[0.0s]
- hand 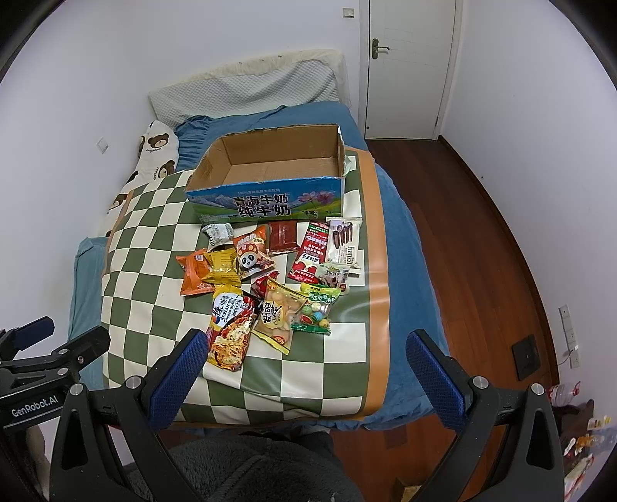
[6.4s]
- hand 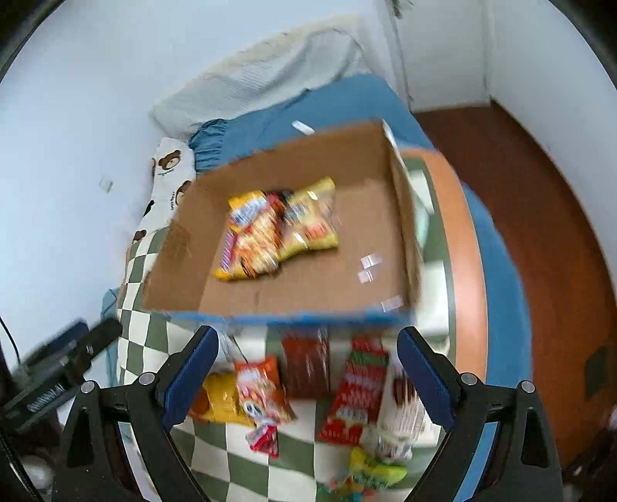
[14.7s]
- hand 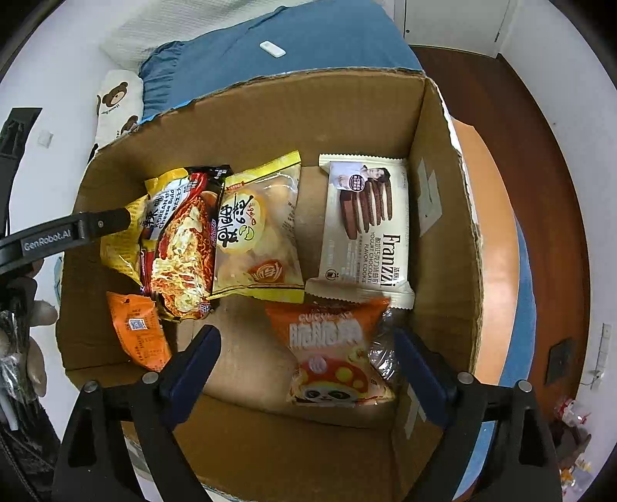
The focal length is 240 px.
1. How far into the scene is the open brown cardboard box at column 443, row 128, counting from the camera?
0.09 metres.
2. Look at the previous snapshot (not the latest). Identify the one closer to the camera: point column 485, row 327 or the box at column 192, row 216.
Point column 485, row 327.
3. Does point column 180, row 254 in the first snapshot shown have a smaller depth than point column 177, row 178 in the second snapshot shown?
Yes.
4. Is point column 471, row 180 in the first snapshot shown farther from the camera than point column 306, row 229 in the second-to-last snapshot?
Yes.
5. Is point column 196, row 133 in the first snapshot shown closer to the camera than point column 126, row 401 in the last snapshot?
No.
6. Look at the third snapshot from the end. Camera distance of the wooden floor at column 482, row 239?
1.38 metres.
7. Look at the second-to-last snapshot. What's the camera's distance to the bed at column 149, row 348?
0.39 metres.
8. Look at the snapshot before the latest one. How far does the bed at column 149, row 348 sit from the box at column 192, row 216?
0.28 metres.
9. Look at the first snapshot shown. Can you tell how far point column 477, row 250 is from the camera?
1.35 metres.
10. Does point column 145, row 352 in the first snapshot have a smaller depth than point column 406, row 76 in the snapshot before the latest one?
Yes.
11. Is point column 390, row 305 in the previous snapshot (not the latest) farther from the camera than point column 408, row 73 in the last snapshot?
Yes.
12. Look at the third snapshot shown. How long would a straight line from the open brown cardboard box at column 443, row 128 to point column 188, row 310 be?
0.23 metres.
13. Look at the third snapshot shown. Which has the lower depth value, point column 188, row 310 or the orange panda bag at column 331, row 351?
The orange panda bag at column 331, row 351.
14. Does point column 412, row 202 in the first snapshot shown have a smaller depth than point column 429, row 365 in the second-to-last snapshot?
No.
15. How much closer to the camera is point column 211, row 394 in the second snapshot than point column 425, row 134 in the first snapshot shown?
1.66 metres.
